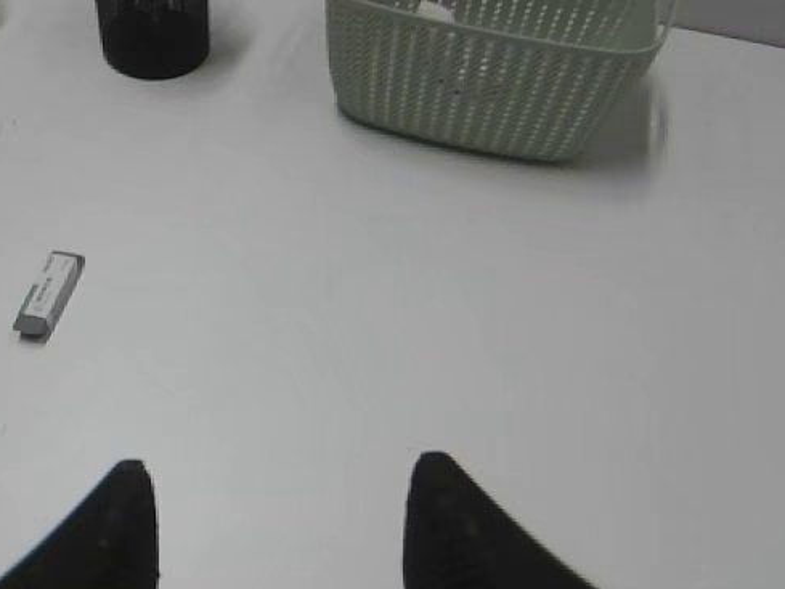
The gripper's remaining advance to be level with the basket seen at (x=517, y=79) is 14.8 inches.
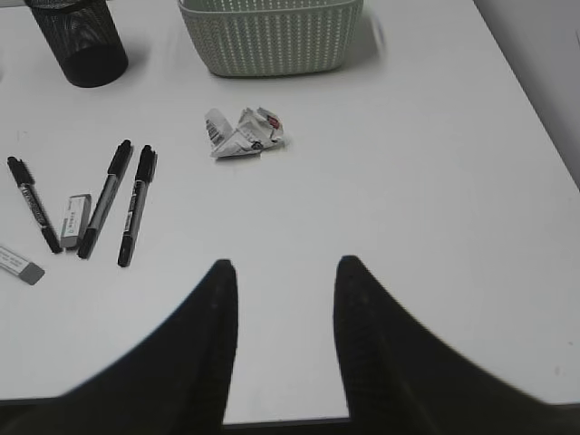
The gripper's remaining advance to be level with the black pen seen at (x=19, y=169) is 12.5 inches.
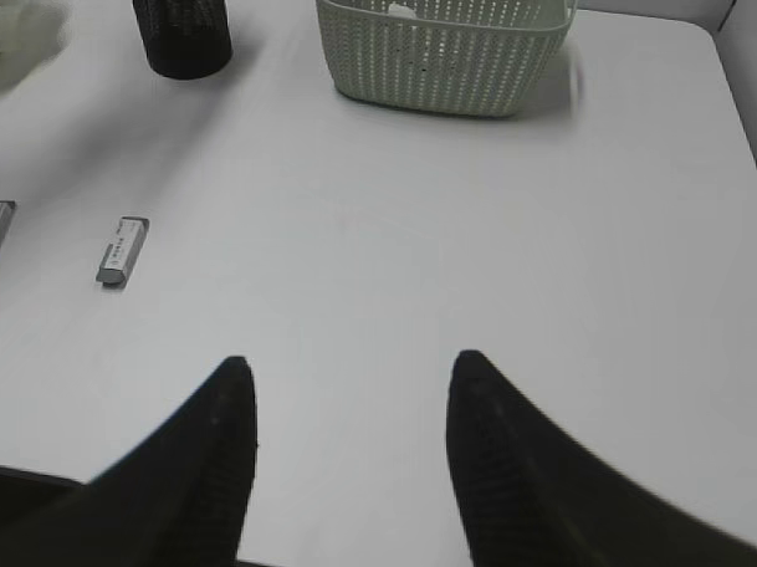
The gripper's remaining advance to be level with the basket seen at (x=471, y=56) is 15.3 inches.
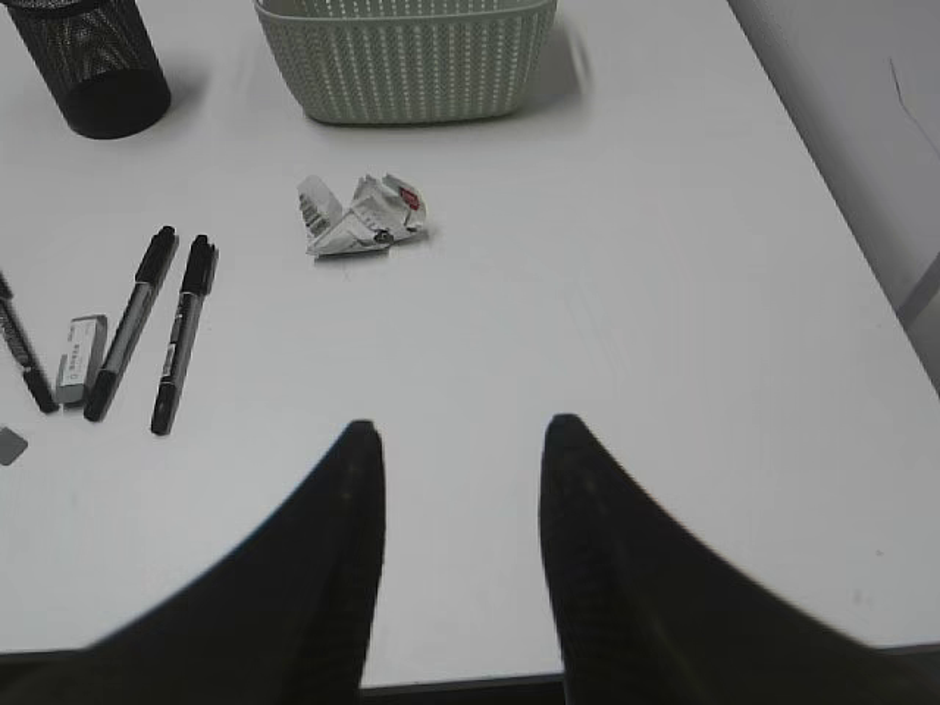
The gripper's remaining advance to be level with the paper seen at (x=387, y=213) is 12.9 inches.
